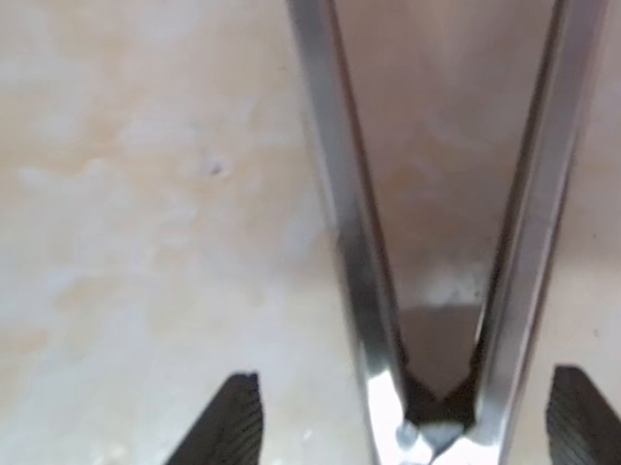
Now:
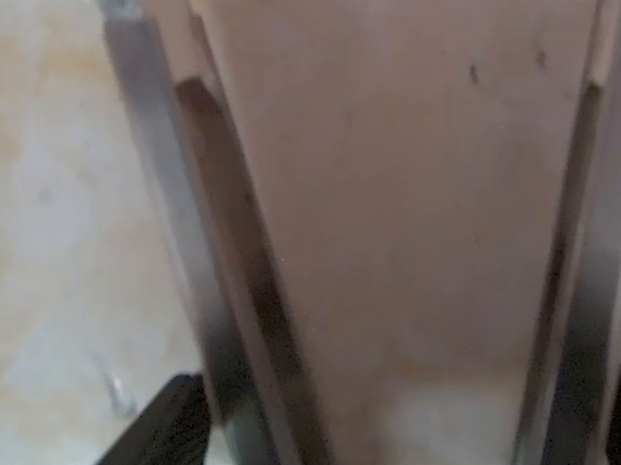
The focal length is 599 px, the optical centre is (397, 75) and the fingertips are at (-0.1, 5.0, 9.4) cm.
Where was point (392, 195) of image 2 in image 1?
[429, 14]
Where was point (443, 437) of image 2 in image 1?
[453, 199]
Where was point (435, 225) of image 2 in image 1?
[458, 39]
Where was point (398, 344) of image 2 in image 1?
[425, 127]
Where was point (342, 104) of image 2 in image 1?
out of view
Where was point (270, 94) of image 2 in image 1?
out of view
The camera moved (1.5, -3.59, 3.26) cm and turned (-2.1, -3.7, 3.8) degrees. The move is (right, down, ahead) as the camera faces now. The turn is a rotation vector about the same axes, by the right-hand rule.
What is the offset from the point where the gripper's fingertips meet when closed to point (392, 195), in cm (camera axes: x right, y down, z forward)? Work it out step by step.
Same point in image 1: (429, 14)
Lens distortion: small
Without the rotation = (429, 14) rotated by (2.1, 3.7, -3.8) degrees = (463, -12)
Parallax in y = -12 - 195 = -207 px
Pixels from centre = -12 - 75 = -87 px
Depth = (focal length * move down - pixels from centre * move ahead) / parallax = (599 * (-3.59) - (-87) * 3.26) / (-207) = (-2150.41 - (-283.62)) / (-207) = -1866.79 / (-207) = 9.0 cm
Right of the camera = (x - centre x) * depth / focal length = (392 - 397) * 9.0 / 599 = -0.1 cm
Down from the camera = (y - centre y) * depth / focal length = (195 - 75) * 9.0 / 599 = 1.8 cm
From the fingertips = (right, down, depth) - fingertips = (-0.1, 1.8, 9.0) - (-0.1, 5.0, 9.4) = (0.0, -3.2, -0.4) cm
Is that point where the fingertips would close? no
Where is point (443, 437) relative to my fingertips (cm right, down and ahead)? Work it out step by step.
Same point in image 1: (453, 199)
Lens distortion: small
Without the rotation = (453, 199) rotated by (2.1, 3.7, -3.8) degrees = (499, 172)
Parallax in y = 172 - 437 = -265 px
Pixels from centre = 172 - 75 = 97 px
Depth = (focal length * move down - pixels from centre * move ahead) / parallax = (599 * (-3.59) - 97 * 3.26) / (-265) = (-2150.41 - 316.22) / (-265) = -2466.63 / (-265) = 9.3 cm
Right of the camera: about 0.7 cm
Down from the camera: about 5.3 cm
From the fingertips = (right, down, depth) - fingertips = (0.7, 5.3, 9.3) - (-0.1, 5.0, 9.4) = (0.8, 0.3, -0.1) cm
Is that point where the fingertips would close? yes
